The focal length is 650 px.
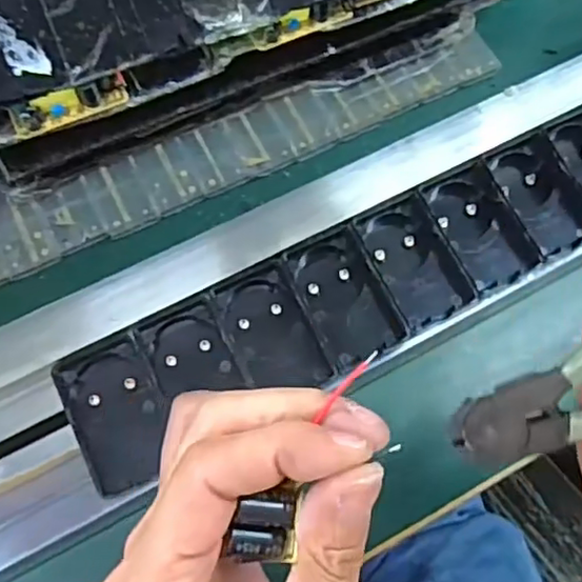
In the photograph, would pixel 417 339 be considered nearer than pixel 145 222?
Yes

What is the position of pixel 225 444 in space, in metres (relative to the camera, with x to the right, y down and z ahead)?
(-0.019, 0.044, 0.190)

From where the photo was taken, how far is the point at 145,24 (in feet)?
1.194

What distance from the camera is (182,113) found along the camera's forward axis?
42.3 cm

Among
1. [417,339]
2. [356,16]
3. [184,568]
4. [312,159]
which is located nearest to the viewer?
[184,568]

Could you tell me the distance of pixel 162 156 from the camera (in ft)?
1.439

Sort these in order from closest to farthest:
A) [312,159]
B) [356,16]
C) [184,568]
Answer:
[184,568], [356,16], [312,159]

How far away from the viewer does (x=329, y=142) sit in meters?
0.447

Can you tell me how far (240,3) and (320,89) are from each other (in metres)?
0.102

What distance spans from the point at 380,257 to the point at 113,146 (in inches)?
7.28

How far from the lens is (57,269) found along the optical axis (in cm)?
42.5

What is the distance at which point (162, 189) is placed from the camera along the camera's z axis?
16.96 inches

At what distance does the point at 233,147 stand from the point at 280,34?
8.2cm

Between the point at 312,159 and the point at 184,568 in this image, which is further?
the point at 312,159

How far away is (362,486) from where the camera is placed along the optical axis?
0.613ft

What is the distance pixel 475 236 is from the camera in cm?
37.6

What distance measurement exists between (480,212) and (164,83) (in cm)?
19.9

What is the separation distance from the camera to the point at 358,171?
0.380 m

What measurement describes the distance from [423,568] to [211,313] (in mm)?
271

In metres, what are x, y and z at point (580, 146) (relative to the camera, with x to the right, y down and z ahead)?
(0.178, -0.088, 0.395)

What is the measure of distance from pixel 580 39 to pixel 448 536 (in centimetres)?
38.6

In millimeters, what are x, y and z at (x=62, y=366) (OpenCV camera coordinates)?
(-114, 38, 331)
